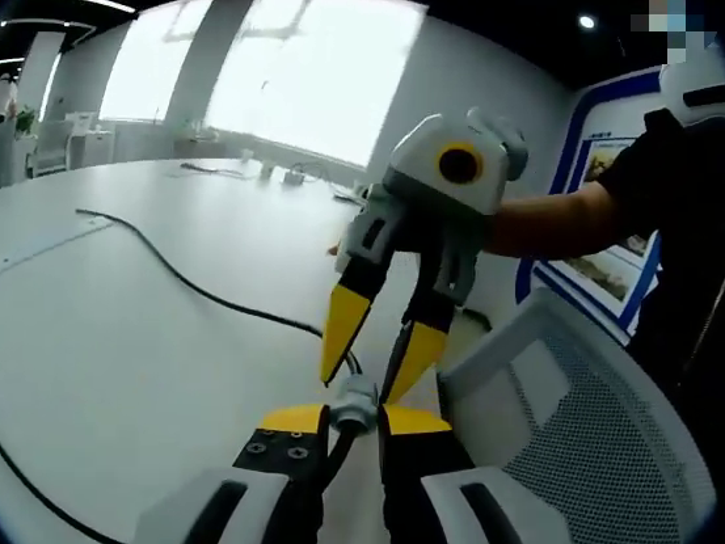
Distance of the gland located at column 352, row 405 from the lens?
Approx. 11.2 cm.
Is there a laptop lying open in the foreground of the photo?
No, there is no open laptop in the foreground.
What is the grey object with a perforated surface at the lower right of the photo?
It is a chair with a mesh back.
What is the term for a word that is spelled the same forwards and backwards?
Such a word is called a palindrome.
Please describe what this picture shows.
The picture shows two grippers with yellow-tipped jaws near a grey fitting on a black cable, above a pale table in a bright office, with a person in dark clothing to the right.
